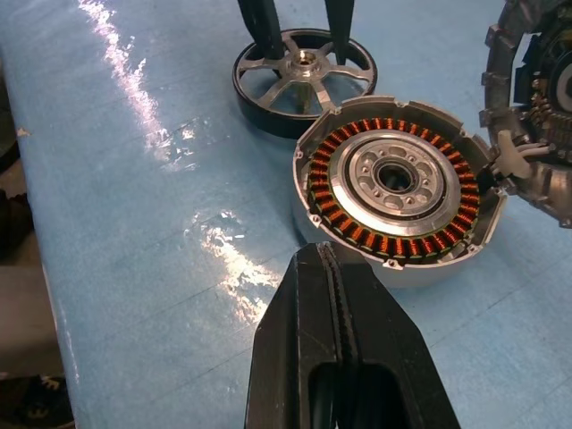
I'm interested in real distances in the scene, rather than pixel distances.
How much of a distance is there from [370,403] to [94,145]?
0.210 metres

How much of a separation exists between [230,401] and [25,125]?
207 millimetres

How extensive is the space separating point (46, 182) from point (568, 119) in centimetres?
24.4

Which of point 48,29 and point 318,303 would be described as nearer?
point 318,303

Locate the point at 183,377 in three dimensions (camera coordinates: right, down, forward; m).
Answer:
(-0.040, 0.068, 0.146)

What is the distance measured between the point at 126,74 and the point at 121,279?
15.1cm

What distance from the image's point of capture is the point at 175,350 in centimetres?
15.1

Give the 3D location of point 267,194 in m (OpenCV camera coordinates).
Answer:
(-0.007, -0.011, 0.193)

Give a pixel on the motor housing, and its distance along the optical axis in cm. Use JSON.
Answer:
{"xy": [393, 185], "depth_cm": 17.2}

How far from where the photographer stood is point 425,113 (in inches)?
7.15

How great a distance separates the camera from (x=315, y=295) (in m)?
0.072

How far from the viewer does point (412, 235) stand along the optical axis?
150 mm

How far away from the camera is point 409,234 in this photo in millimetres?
149

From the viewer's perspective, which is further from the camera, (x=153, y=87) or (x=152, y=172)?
(x=153, y=87)

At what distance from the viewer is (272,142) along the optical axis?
212mm

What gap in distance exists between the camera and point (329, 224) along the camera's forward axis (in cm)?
15.3

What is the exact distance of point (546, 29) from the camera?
125 mm
